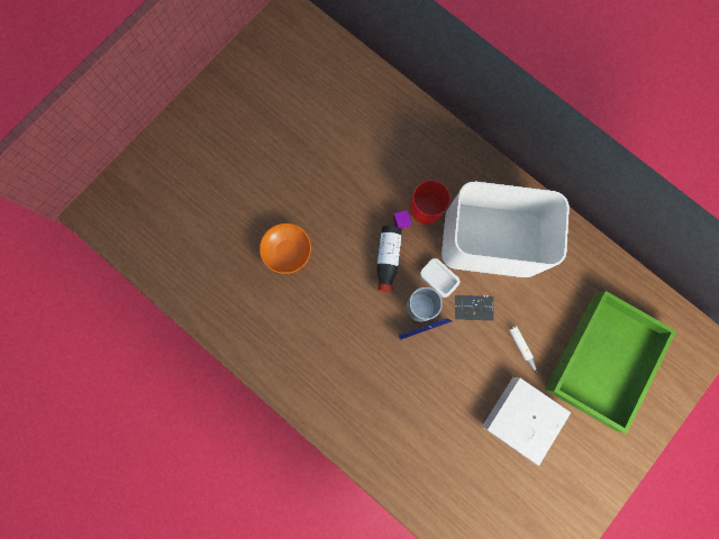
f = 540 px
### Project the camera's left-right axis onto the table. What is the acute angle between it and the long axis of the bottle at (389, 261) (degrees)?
83 degrees

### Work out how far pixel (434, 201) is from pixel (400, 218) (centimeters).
10 cm

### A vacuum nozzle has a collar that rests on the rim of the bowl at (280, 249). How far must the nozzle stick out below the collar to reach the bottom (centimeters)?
3 cm

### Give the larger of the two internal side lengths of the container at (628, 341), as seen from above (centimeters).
23 cm

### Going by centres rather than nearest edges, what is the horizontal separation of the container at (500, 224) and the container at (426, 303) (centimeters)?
22 cm

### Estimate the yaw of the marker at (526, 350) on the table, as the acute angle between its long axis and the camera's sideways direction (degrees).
64 degrees

